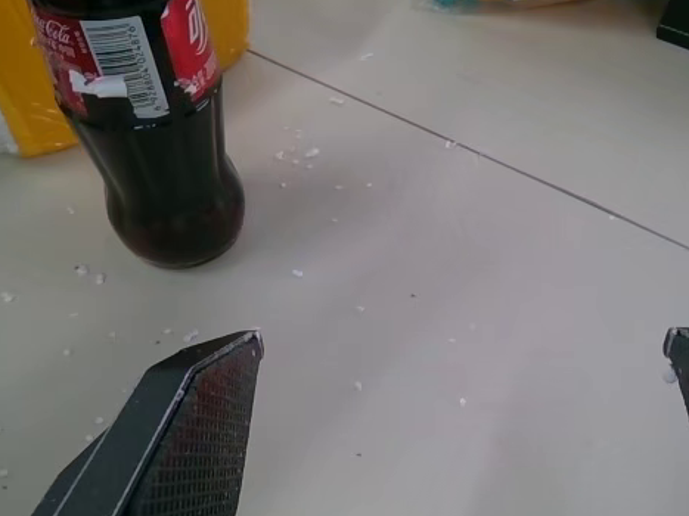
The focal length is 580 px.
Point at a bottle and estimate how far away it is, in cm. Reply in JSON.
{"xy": [124, 40], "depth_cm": 17.3}
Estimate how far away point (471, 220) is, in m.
0.298
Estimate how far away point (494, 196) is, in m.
0.311
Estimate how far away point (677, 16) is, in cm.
38.9
